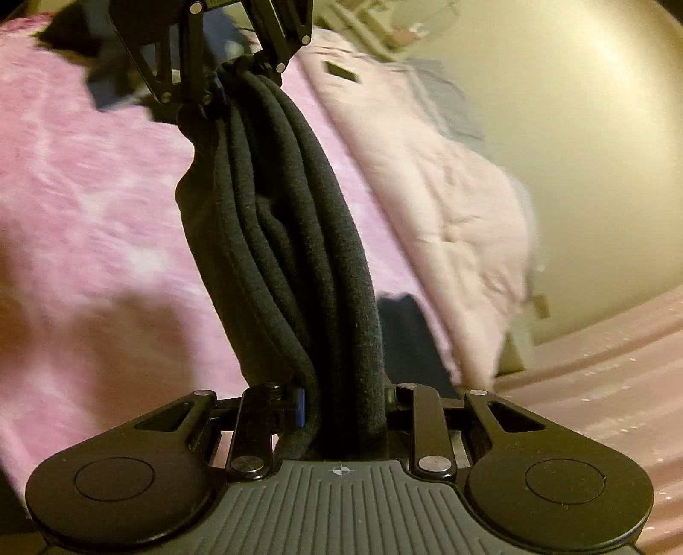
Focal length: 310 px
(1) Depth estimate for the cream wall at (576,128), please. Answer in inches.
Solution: Roughly 49.2in.
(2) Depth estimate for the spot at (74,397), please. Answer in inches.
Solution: Roughly 11.8in.
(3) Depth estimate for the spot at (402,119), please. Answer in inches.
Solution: Roughly 46.0in.
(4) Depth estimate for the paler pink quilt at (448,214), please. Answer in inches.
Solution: Roughly 44.5in.
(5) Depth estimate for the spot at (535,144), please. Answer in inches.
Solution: Roughly 56.8in.
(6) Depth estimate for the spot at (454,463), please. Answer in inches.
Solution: Roughly 2.4in.
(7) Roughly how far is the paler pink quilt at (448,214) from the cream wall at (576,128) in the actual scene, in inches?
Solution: Roughly 44.7in.
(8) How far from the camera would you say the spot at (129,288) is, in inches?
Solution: Roughly 16.1in.
